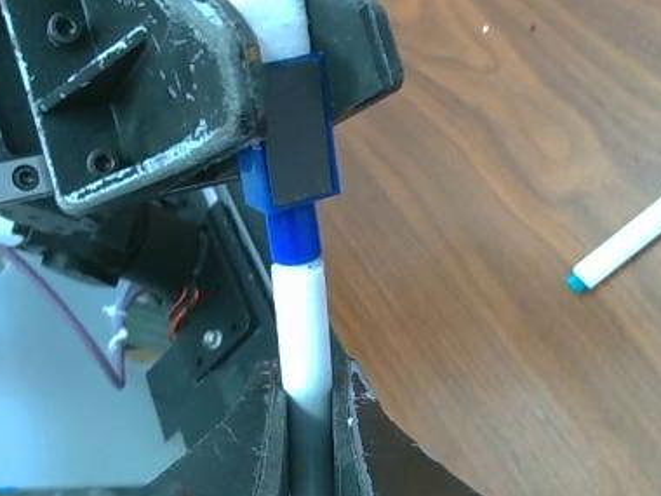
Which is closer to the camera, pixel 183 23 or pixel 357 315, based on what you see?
pixel 183 23

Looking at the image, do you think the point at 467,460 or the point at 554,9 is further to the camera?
the point at 554,9

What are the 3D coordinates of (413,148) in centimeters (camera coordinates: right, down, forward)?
(5.3, -6.3, 44.6)

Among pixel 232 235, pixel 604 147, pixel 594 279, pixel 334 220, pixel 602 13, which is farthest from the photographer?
pixel 232 235

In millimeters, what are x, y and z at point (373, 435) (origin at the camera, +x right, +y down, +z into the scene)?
(6, 27, 95)

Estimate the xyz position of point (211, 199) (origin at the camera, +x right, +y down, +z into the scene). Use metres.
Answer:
(-0.097, -0.039, 0.561)

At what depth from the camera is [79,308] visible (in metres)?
0.648

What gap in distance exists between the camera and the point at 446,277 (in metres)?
0.397

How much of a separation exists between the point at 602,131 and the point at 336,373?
11.34 inches

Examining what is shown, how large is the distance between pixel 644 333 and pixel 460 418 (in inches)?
4.06

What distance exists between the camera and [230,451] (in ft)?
0.293

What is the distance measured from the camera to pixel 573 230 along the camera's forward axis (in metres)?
0.356

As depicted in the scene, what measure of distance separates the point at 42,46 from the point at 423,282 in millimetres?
298

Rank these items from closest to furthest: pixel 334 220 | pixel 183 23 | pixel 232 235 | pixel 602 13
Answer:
pixel 183 23
pixel 602 13
pixel 334 220
pixel 232 235

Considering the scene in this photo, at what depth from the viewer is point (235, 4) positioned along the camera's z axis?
99 millimetres

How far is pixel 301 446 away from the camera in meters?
0.117

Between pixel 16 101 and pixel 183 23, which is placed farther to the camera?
pixel 16 101

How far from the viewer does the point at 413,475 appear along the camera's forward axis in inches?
3.21

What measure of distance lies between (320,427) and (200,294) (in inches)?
16.29

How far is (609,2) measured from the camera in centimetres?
38.8

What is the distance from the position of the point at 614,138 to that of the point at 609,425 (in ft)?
0.484

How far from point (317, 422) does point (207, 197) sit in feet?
1.521

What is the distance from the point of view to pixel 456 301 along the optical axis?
38.7 cm
